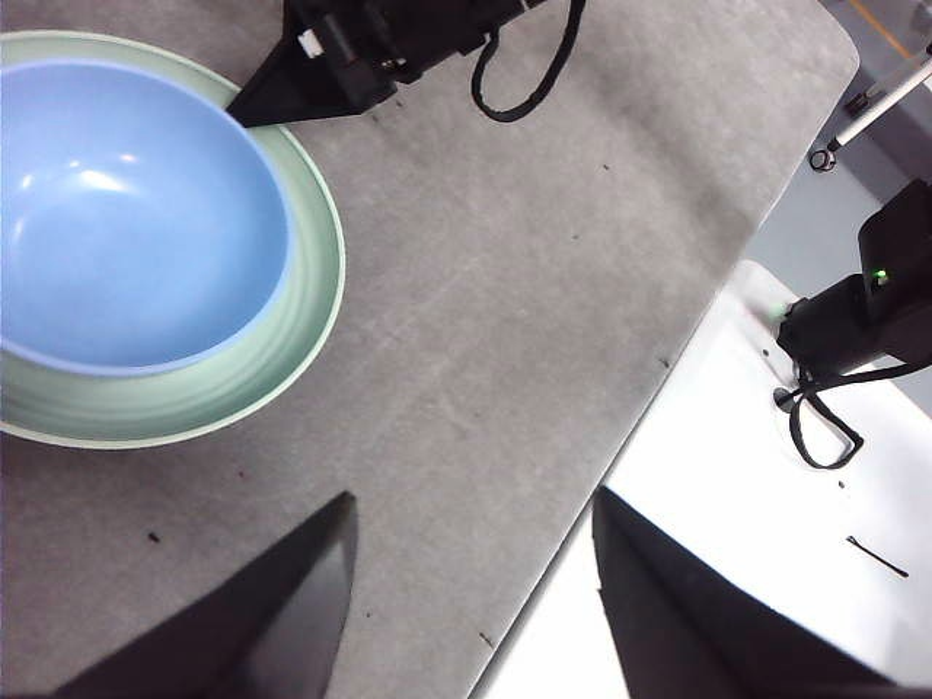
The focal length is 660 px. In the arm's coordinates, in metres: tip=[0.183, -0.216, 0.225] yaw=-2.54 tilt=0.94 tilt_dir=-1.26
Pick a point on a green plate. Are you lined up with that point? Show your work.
Green plate: pixel (50, 407)
Spot straight below the gripper: (307, 640)
Error right in the image ≈ -0.113 m
Error up in the image ≈ 0.073 m
Image right, in the arm's axes = (cos(yaw), sin(yaw)) = (cos(-2.54), sin(-2.54)) = (-0.824, -0.566)
Image up, in the arm's axes = (-sin(yaw), cos(yaw)) = (0.566, -0.824)
Move = error right × image right + error up × image up = -0.113 × (-0.824, -0.566) + 0.073 × (0.566, -0.824) = (0.134, 0.004) m
New position = tip + move = (0.183, -0.216) + (0.134, 0.004) = (0.317, -0.212) m
Length of the move = √(0.134² + 0.004²) = 0.134 m
Lined up (within 0.02 m)? 0.134 ≥ 0.02, so no
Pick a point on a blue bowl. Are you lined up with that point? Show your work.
Blue bowl: pixel (147, 232)
Spot straight below the gripper: (307, 640)
Error right in the image ≈ -0.099 m
Error up in the image ≈ 0.165 m
Image right, in the arm's axes = (cos(yaw), sin(yaw)) = (cos(-2.54), sin(-2.54)) = (-0.824, -0.566)
Image up, in the arm's axes = (-sin(yaw), cos(yaw)) = (0.566, -0.824)
Move = error right × image right + error up × image up = -0.099 × (-0.824, -0.566) + 0.165 × (0.566, -0.824) = (0.175, -0.080) m
New position = tip + move = (0.183, -0.216) + (0.175, -0.080) = (0.358, -0.296) m
Length of the move = √(0.175² + (-0.080)²) = 0.192 m
Lined up (within 0.02 m)? 0.192 ≥ 0.02, so no
